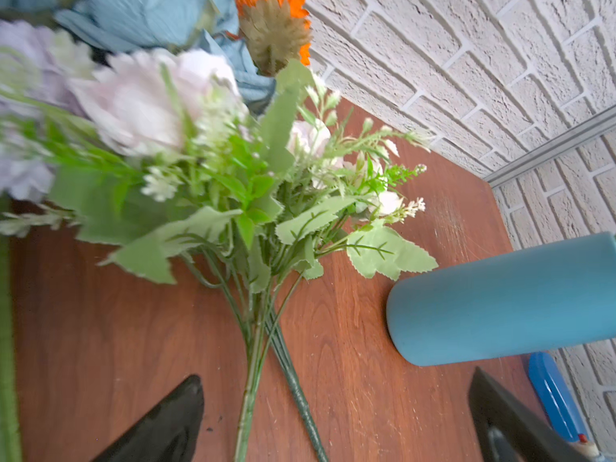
### Can you confirm the blue vase at x=554, y=295 lies to the right of the end effector?
yes

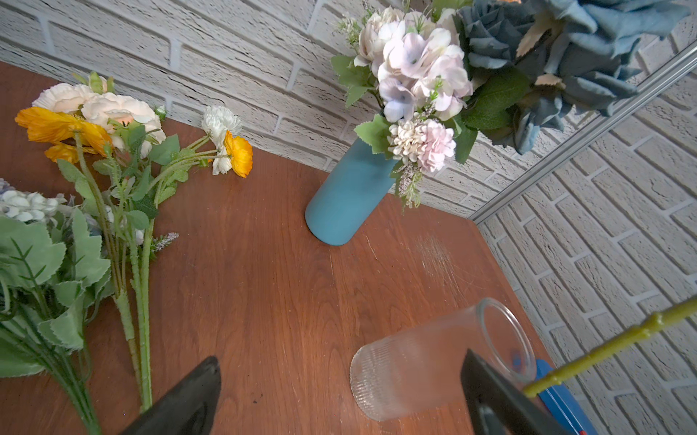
### Can you confirm the blue vase at x=347, y=198 lies to the right of the end effector?
yes

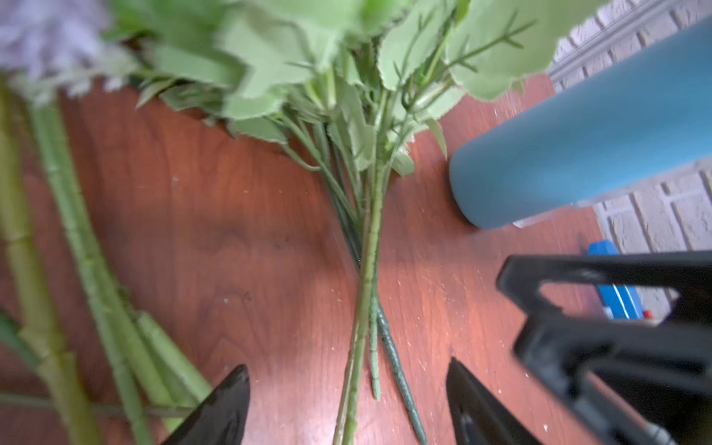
### Can you confirm the green leaf at x=411, y=40 lies to the right of the end effector?
yes

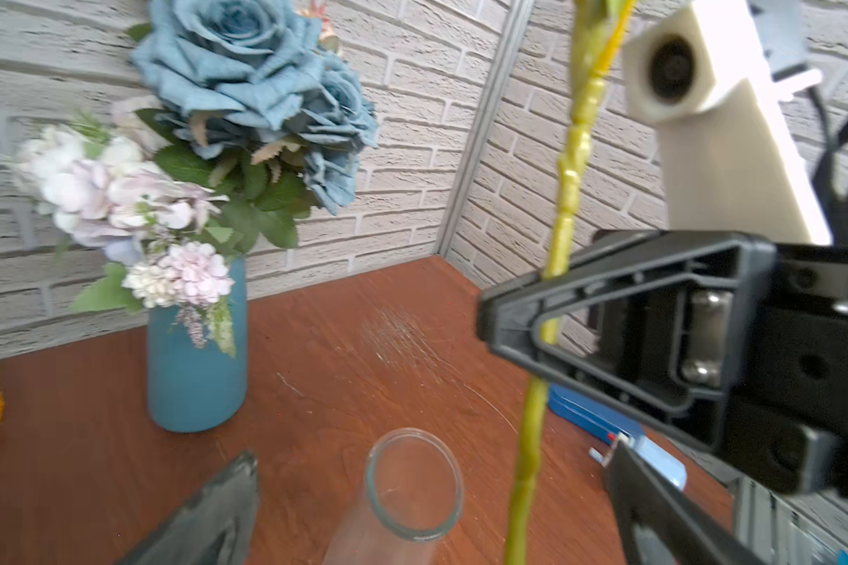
### Can you confirm the blue vase at x=196, y=382 lies to the right of the end effector?
no

